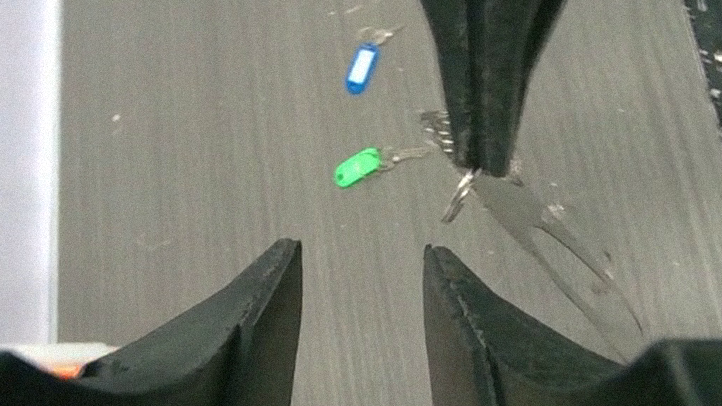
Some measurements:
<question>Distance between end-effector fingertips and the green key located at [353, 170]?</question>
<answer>398 mm</answer>
